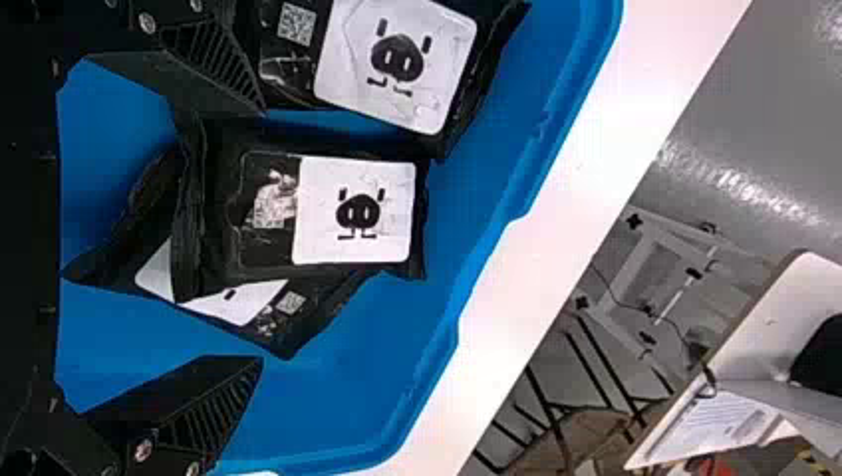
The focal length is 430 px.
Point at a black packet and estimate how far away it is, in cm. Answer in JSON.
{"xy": [241, 227], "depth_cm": 19.5}
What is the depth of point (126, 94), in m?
0.192
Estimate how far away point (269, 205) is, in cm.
19.7
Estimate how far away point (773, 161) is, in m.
1.956
